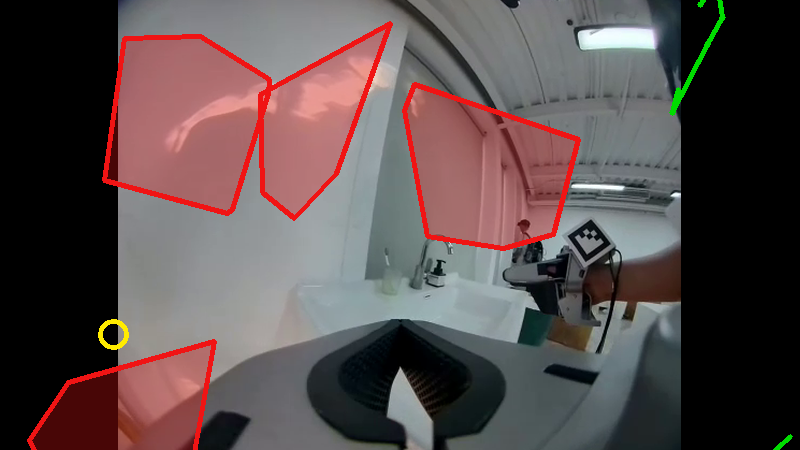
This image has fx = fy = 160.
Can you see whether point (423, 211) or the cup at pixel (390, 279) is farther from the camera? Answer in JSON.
{"result": "point (423, 211)"}

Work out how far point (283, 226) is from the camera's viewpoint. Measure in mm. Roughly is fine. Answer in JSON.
{"result_mm": 415}

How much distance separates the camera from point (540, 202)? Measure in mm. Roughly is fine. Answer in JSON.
{"result_mm": 3917}

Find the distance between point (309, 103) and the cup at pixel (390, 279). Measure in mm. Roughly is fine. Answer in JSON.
{"result_mm": 695}

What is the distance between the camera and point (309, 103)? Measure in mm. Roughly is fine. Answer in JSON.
{"result_mm": 446}

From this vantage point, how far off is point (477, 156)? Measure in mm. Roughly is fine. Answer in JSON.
{"result_mm": 1861}

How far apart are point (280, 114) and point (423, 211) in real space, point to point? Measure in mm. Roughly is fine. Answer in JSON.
{"result_mm": 915}

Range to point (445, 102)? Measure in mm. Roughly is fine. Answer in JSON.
{"result_mm": 1354}

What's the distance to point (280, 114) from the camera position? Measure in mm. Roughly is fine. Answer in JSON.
{"result_mm": 389}

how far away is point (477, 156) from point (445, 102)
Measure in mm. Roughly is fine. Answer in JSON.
{"result_mm": 803}

